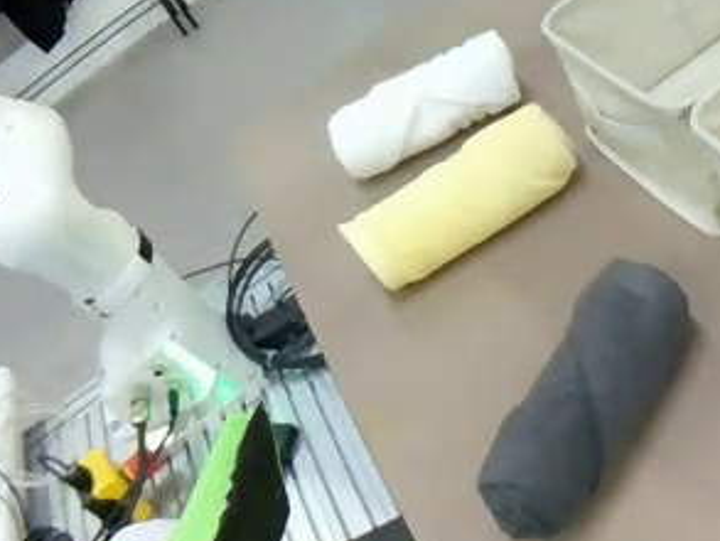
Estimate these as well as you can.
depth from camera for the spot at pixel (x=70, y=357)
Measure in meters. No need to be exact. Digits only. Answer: 2.70
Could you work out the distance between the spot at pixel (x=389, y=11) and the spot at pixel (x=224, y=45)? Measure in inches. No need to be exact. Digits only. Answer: 35
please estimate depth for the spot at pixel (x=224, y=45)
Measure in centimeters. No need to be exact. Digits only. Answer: 374
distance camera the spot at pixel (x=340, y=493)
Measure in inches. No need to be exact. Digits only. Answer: 36
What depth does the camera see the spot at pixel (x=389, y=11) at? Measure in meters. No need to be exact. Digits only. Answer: 3.20
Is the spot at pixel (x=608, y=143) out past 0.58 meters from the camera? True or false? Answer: True
